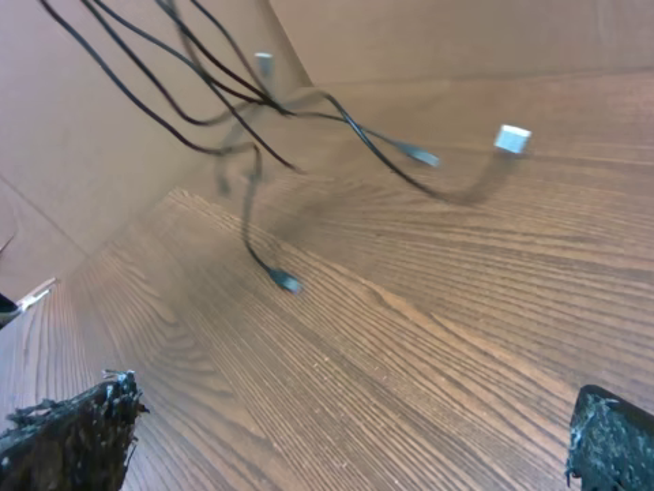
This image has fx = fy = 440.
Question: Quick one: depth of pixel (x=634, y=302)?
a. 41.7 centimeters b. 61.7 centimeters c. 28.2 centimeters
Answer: c. 28.2 centimeters

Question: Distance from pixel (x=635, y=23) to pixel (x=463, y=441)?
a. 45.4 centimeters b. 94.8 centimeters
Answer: a. 45.4 centimeters

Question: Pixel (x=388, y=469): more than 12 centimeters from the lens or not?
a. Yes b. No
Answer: a. Yes

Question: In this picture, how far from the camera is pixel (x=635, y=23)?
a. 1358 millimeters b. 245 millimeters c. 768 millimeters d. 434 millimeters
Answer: d. 434 millimeters

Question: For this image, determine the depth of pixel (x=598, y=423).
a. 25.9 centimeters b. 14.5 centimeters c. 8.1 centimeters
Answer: c. 8.1 centimeters

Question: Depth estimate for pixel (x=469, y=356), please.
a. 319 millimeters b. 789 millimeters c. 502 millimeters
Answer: a. 319 millimeters

